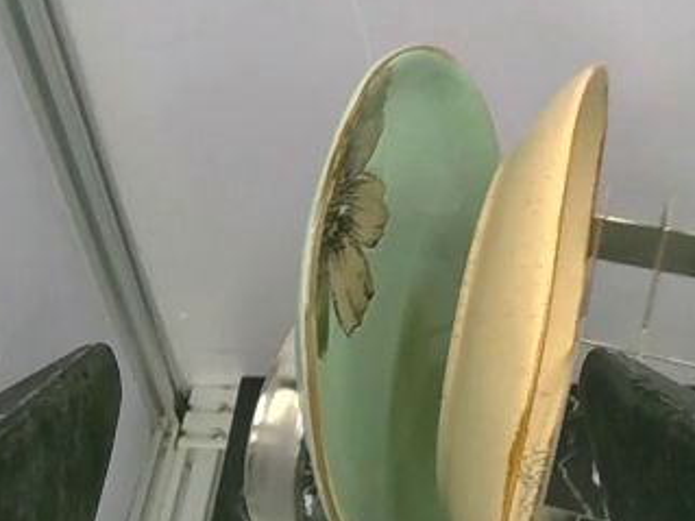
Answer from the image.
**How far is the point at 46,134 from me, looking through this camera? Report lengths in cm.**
59.0 centimetres

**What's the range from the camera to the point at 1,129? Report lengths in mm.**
535 millimetres

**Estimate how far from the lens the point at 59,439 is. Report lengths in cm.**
12.1 centimetres

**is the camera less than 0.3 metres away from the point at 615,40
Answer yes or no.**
no

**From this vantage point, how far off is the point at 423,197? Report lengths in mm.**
335 millimetres

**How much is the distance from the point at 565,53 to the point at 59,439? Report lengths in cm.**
49.2 centimetres

